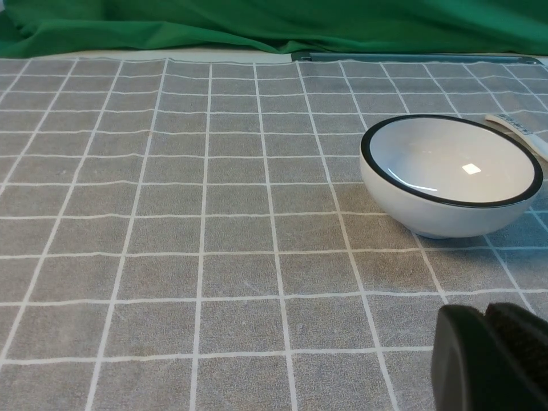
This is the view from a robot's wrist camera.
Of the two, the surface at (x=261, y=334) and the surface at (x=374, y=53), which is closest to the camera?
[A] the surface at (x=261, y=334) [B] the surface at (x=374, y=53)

A

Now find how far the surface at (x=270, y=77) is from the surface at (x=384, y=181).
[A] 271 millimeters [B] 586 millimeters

A

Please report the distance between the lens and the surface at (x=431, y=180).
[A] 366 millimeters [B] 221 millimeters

A

